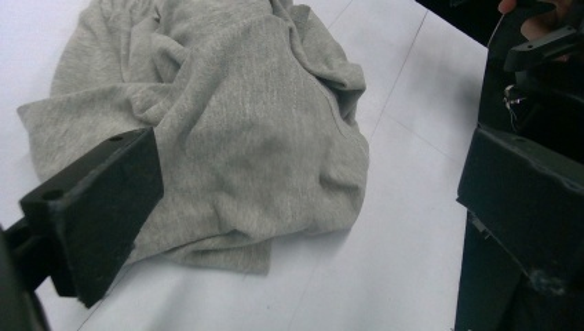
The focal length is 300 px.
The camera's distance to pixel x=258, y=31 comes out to 15.8 centimeters.
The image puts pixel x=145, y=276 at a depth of 15.6 centimeters.
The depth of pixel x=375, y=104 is 29.0 centimeters.
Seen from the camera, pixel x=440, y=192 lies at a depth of 26.4 centimeters.
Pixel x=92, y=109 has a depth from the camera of 15.2 centimeters.
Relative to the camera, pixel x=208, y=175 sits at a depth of 15.6 centimeters.
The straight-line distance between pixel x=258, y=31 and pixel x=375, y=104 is 16.6 centimeters.
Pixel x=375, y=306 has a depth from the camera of 19.3 centimeters.
